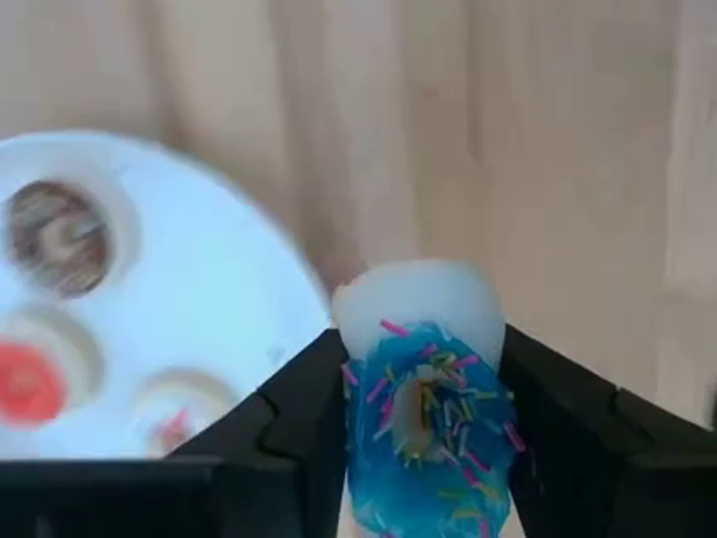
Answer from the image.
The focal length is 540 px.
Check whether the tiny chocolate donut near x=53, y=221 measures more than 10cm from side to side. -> nope
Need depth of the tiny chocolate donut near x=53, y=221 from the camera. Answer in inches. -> Roughly 8.0in from the viewpoint.
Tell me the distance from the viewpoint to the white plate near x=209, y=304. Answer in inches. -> 8.8in.
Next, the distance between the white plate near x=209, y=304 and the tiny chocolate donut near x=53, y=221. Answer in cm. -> Roughly 6.7cm.
